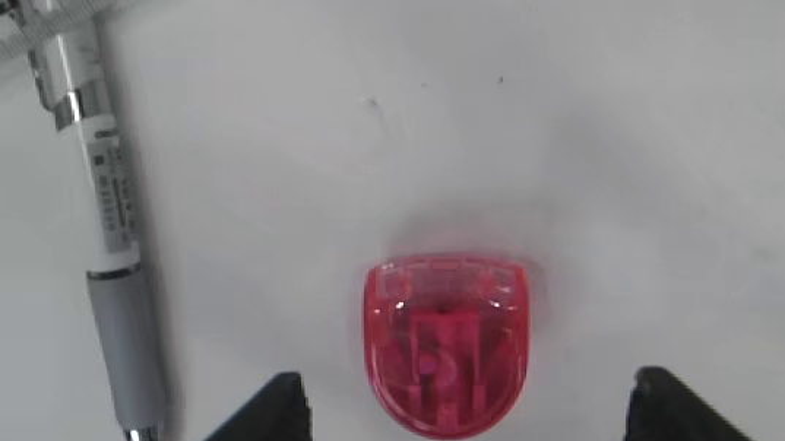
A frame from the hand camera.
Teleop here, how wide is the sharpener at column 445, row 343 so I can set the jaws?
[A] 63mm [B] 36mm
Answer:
B
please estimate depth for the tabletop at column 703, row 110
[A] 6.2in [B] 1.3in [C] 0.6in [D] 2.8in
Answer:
A
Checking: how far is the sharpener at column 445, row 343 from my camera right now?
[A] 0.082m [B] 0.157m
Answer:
B
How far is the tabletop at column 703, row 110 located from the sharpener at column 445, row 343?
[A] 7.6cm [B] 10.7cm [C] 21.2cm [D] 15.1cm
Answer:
A
